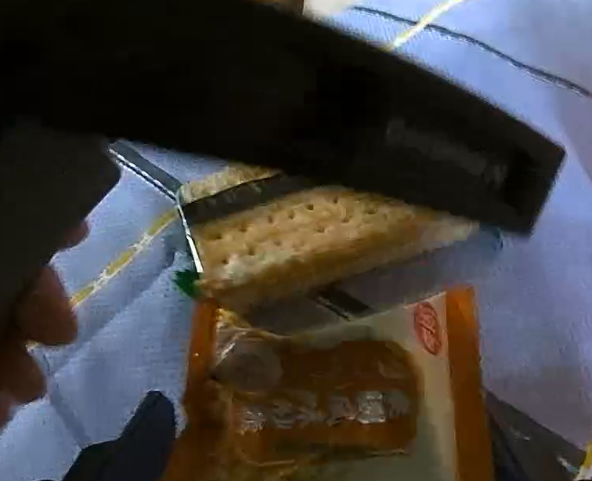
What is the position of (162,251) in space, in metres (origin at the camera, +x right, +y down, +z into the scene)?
(-0.055, 0.004, 0.194)

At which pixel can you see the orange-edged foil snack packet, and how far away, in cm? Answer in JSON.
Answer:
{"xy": [329, 429], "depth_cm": 11.9}

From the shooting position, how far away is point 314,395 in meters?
0.123

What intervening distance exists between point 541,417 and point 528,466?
0.067m

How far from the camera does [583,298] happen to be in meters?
0.158

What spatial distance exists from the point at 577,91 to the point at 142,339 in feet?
0.845

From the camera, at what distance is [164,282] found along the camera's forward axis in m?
0.185

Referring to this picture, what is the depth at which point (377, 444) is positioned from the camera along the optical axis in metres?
0.116

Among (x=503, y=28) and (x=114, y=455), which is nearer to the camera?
(x=114, y=455)

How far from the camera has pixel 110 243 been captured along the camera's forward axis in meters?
0.201

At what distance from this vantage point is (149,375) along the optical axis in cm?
16.1

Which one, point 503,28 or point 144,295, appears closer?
point 144,295

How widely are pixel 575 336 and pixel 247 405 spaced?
11.6 cm

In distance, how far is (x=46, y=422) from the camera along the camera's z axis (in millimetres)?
152

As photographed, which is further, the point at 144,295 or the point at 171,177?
the point at 171,177

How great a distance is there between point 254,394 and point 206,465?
0.085 feet

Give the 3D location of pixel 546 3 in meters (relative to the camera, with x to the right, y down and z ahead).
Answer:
(0.186, -0.184, 0.301)

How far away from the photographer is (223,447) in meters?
0.125
